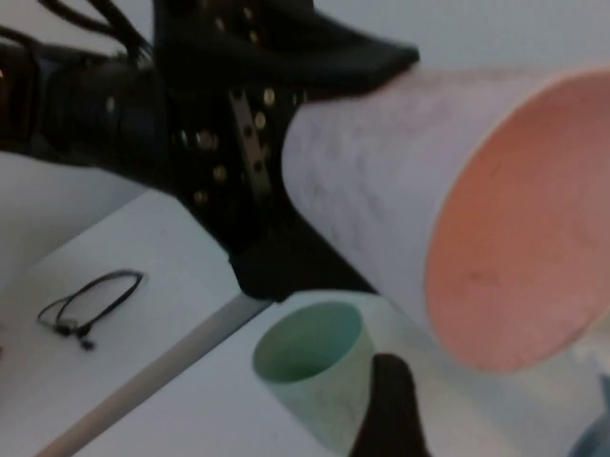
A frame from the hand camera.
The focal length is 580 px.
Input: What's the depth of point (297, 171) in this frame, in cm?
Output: About 17.6 cm from the camera.
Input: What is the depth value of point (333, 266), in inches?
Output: Roughly 7.9 in from the viewpoint.
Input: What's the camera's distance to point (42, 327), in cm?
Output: Roughly 82.3 cm.
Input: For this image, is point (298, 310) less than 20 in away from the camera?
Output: Yes.
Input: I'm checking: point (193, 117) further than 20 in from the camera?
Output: No.
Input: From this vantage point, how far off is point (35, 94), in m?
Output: Somewhere near 0.283 m.
